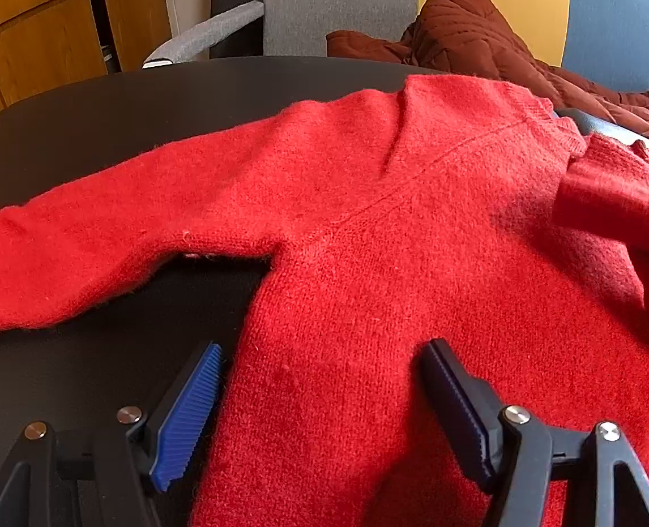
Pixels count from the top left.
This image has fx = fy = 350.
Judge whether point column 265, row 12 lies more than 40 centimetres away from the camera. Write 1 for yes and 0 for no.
1
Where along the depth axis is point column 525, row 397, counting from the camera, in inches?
Depth: 3.9 inches.
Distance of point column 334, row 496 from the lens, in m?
It's about 0.083 metres away.
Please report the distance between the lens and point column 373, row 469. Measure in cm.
Approximately 8.9 centimetres.
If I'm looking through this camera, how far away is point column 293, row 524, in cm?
It's 7.7 centimetres away.
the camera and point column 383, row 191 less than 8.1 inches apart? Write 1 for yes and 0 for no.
1
